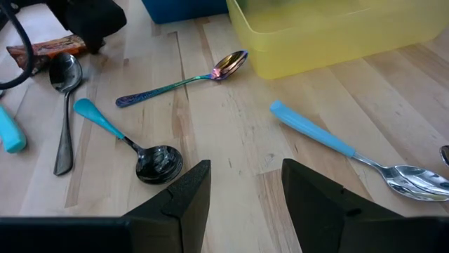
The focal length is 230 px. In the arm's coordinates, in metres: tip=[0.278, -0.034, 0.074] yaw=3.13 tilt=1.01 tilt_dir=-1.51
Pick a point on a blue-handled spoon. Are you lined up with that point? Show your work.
Blue-handled spoon: at (159, 161)
Going straight down, the gripper lands at: (254, 221)
Offset right in the picture ≈ -0.081 m
Offset up in the picture ≈ 0.051 m
Picture right, in the arm's axes = (cos(yaw), sin(yaw)) = (cos(3.13), sin(3.13)) = (-1.000, 0.012)
Picture up, in the arm's axes = (-sin(yaw), cos(yaw)) = (-0.012, -1.000)
Move = offset right × picture right + offset up × picture up = -0.081 × (-1.000, 0.012) + 0.051 × (-0.012, -1.000) = (0.080, -0.052) m
New position = tip + move = (0.278, -0.034) + (0.080, -0.052) = (0.358, -0.086) m
Distance to move = √(0.080² + (-0.052)²) = 0.095 m
Lined up (within 0.02 m)? 0.095 ≥ 0.02, so no
